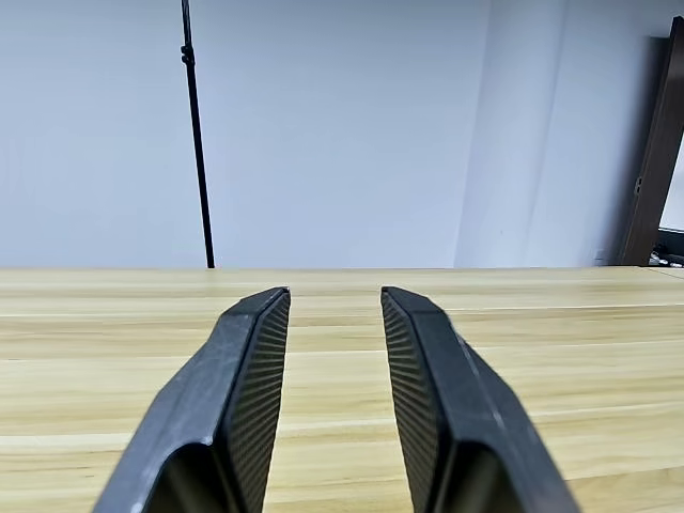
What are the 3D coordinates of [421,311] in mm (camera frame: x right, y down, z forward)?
(19, 8, 75)

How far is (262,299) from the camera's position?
0.084 meters

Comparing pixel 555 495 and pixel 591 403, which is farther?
pixel 591 403

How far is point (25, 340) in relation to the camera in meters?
0.430

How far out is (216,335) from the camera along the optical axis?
0.229 feet

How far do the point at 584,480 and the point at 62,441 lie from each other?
417 millimetres

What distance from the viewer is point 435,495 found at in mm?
61

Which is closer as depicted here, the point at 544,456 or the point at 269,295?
the point at 544,456

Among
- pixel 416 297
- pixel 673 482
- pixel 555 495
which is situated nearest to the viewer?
pixel 555 495

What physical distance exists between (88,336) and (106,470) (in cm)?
27.5

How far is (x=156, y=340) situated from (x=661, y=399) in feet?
1.959

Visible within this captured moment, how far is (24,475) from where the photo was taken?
23.5 centimetres

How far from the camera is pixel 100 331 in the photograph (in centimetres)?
46.1

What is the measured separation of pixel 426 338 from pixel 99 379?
415mm

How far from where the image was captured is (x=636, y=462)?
256 millimetres

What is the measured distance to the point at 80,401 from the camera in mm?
319

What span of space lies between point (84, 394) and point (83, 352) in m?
0.105

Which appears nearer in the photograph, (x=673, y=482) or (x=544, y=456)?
(x=544, y=456)

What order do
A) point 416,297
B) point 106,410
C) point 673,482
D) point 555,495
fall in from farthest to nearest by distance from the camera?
point 106,410 → point 673,482 → point 416,297 → point 555,495

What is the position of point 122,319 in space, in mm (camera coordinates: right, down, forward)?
(-340, 67, 506)

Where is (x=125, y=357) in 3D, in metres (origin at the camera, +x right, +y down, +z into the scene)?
(-0.265, 0.101, 0.400)

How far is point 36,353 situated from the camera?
1.318 feet

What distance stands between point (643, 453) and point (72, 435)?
0.483 metres
